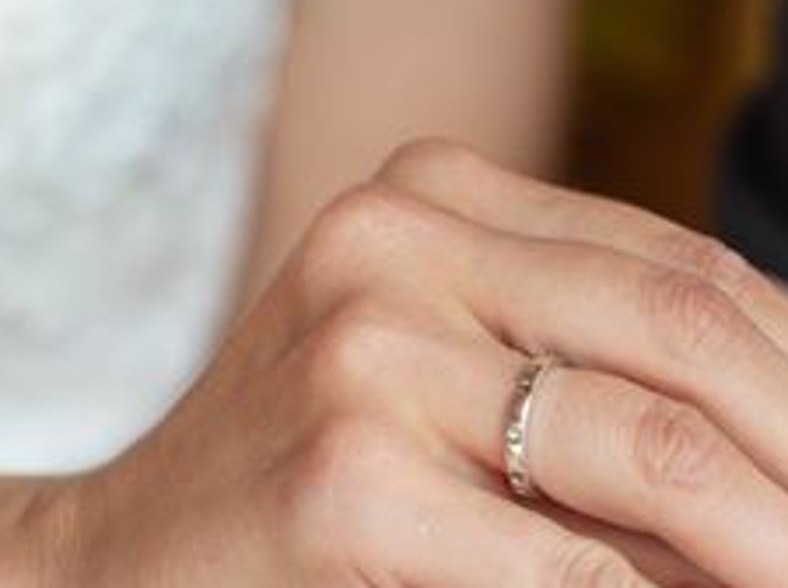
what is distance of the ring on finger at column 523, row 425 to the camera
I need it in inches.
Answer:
~25.8 inches
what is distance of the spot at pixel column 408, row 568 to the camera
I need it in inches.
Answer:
~25.7 inches
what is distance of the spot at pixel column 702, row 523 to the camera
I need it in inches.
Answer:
~25.5 inches
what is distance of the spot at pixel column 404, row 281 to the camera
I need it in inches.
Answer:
~26.3 inches
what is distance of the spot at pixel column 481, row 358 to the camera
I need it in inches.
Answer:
~26.0 inches
